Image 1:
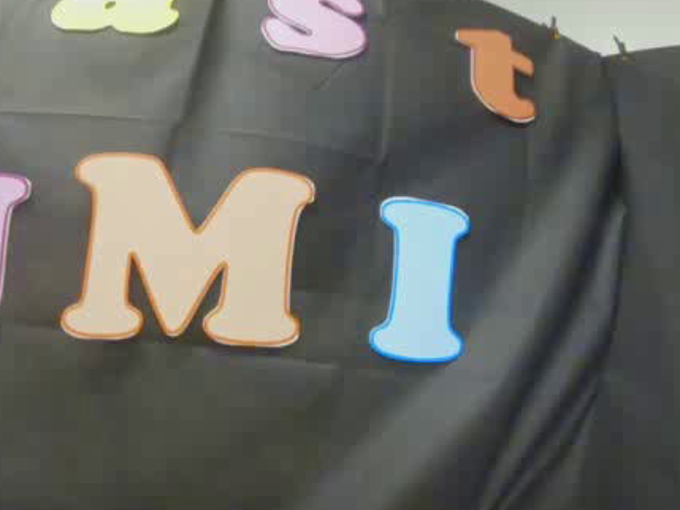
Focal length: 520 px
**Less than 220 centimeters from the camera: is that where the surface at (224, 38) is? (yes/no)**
yes

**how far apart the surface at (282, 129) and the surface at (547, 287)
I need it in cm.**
~59.2 centimeters

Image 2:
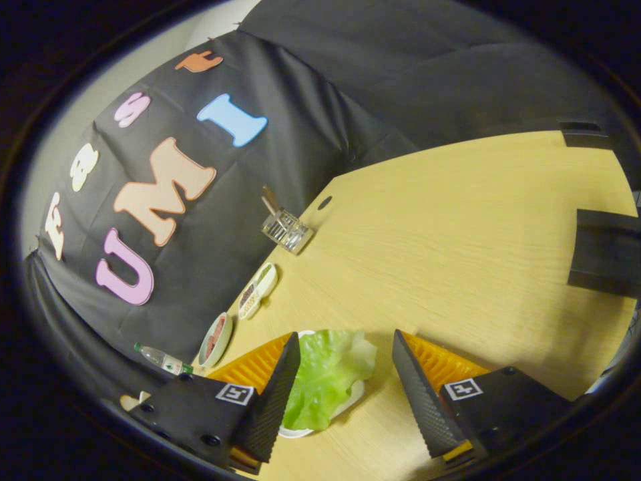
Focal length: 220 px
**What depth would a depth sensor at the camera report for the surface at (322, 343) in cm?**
~19.0 centimeters

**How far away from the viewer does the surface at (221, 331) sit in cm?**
~44.6 centimeters

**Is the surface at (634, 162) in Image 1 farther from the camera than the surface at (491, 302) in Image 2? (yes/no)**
yes

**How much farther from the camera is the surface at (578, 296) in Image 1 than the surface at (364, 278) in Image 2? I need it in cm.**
78.5 centimeters

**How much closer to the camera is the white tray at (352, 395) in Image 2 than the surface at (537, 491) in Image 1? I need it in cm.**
76.4 centimeters

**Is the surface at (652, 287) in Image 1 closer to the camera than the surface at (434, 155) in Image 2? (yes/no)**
no

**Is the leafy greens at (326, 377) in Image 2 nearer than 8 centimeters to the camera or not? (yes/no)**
no

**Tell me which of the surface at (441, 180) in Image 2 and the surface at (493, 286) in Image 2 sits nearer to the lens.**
the surface at (493, 286) in Image 2

